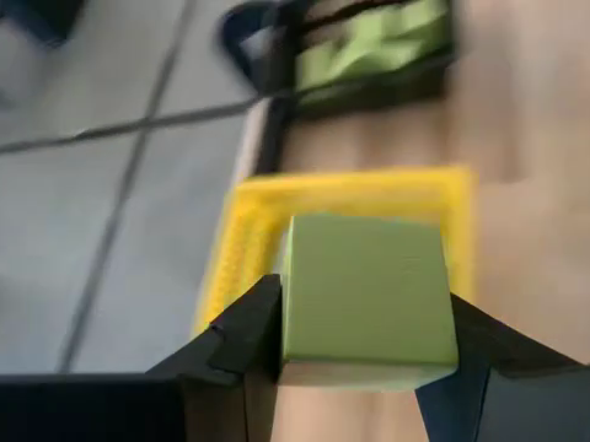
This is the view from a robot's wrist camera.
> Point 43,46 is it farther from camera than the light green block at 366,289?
Yep
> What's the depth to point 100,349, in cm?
150.4 cm
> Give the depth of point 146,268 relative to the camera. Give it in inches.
61.7 in
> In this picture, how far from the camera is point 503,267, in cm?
23.6 cm
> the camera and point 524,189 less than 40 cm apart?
Yep
